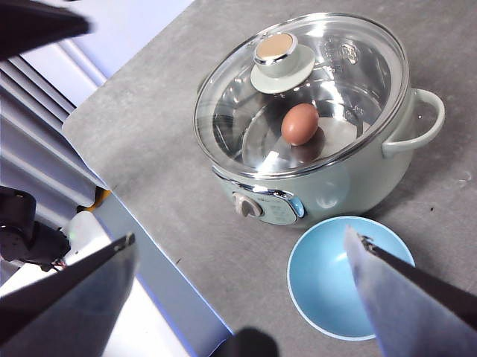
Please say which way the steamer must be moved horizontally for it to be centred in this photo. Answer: Left
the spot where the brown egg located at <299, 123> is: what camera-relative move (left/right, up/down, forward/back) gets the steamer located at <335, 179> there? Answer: 20 mm to the left, 67 mm up and 85 mm forward
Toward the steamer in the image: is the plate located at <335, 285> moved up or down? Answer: Up
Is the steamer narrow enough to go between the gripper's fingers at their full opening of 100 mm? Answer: No
